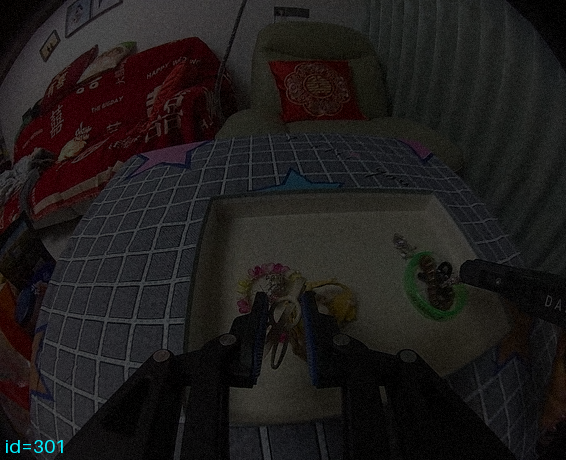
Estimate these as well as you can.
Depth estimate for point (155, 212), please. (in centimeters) approx. 26.6 centimetres
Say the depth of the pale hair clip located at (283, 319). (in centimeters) approx. 12.6 centimetres
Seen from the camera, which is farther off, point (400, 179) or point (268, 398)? point (400, 179)
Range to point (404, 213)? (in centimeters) approx. 26.6 centimetres
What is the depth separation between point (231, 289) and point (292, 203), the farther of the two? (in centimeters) approx. 5.6 centimetres
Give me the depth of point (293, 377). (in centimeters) approx. 13.8 centimetres
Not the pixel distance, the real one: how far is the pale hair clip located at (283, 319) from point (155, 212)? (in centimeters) approx. 24.5 centimetres
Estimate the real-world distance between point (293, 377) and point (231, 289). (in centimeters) approx. 9.3 centimetres
